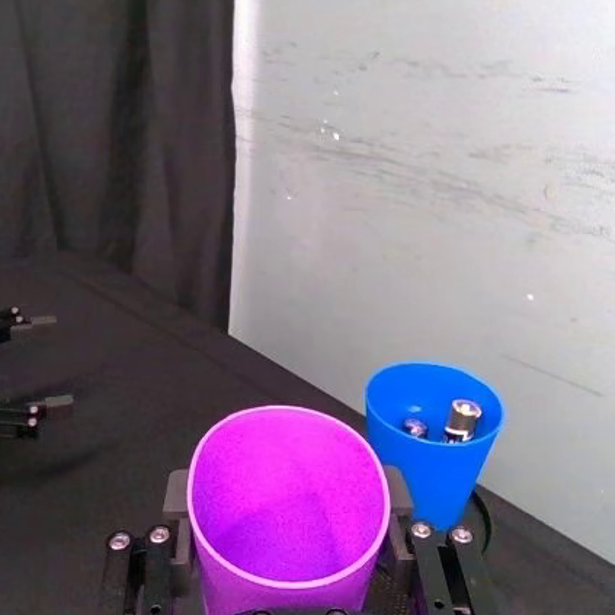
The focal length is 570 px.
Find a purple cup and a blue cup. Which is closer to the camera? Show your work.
Purple cup: at (287, 513), depth ~ 17.3 cm
Blue cup: at (435, 448), depth ~ 24.3 cm
Comparison: 17.3 < 24.3
Answer: purple cup
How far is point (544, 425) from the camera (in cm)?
72.4
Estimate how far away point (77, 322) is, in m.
0.693
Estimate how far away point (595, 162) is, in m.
0.594
